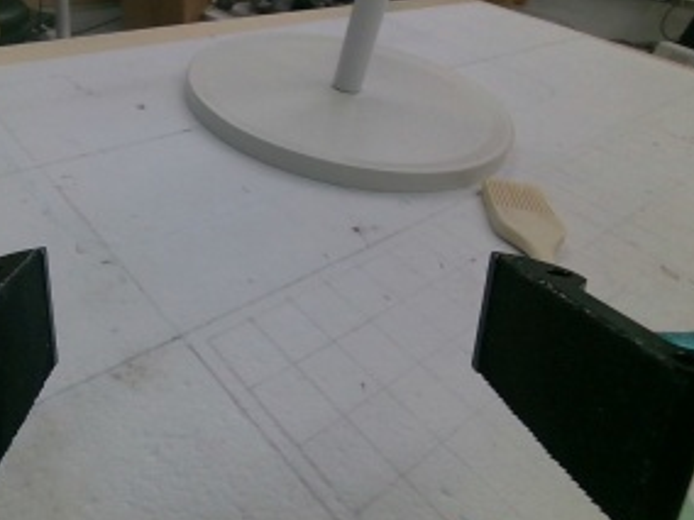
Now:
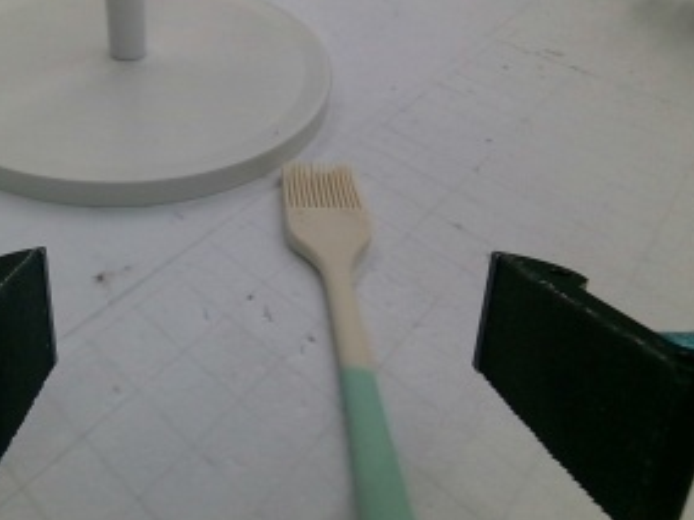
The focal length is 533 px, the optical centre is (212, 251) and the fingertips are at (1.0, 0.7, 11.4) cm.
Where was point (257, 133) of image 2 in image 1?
[462, 154]
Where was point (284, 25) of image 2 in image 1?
[467, 86]
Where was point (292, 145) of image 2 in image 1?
[487, 168]
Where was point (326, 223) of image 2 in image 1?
[528, 220]
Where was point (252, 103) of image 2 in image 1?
[453, 135]
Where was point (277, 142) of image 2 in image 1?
[480, 162]
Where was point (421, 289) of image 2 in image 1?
[609, 278]
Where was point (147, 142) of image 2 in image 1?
[377, 147]
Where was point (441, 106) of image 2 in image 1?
[603, 162]
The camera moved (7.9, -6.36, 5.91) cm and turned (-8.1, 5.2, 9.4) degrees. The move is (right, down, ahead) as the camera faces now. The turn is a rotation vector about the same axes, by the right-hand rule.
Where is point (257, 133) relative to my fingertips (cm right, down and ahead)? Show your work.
Same point in image 1: (462, 154)
Lens distortion: small
With the camera's turn undone = (462, 154) rotated by (8.1, -5.2, -9.4) degrees = (389, 42)
Shift in x = 389 − 257 = 132 px
Pixels from centre = 389 − 212 = 177 px
Depth = (focal length × move right − pixels from centre × move ahead) / shift = (533 × 7.9 − 177 × 5.91) / 132 = (4210.7 − 1046.07) / 132 = 3164.63 / 132 = 24.0 cm
Right of the camera = (x − centre x) × depth / focal length = (257 − 212) × 24.0 / 533 = 2.0 cm
Down from the camera = (y − centre y) × depth / focal length = (133 − 251) × 24.0 / 533 = -5.3 cm
From the fingertips = (right, down, depth) − fingertips = (2.0, -5.3, 24.0) − (1.0, 0.7, 11.4) = (1.0, -6.0, 12.6) cm
Between the fingers? no
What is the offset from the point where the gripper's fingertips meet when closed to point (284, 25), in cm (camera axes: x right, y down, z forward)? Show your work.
Same point in image 1: (467, 86)
Lens distortion: small
With the camera's turn undone = (467, 86) rotated by (8.1, -5.2, -9.4) degrees = (387, -30)
Shift in x = 387 − 284 = 103 px
Pixels from centre = 387 − 212 = 175 px
Depth = (focal length × move right − pixels from centre × move ahead) / shift = (533 × 7.9 − 175 × 5.91) / 103 = (4210.7 − 1034.25) / 103 = 3176.45 / 103 = 30.8 cm
Right of the camera = (x − centre x) × depth / focal length = (284 − 212) × 30.8 / 533 = 4.2 cm
Down from the camera = (y − centre y) × depth / focal length = (25 − 251) × 30.8 / 533 = -13.1 cm
From the fingertips = (right, down, depth) − fingertips = (4.2, -13.1, 30.8) − (1.0, 0.7, 11.4) = (3.2, -13.8, 19.4) cm
Between the fingers? no
